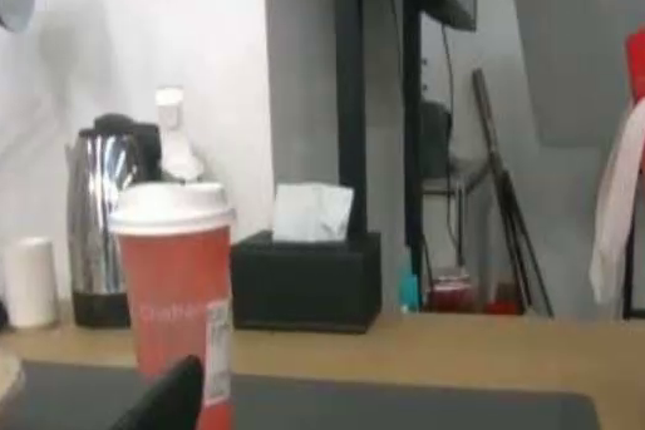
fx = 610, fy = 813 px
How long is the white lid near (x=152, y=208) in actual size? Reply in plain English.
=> About 8.2cm, I think.
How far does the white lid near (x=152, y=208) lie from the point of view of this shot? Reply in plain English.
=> 42.0cm or so.
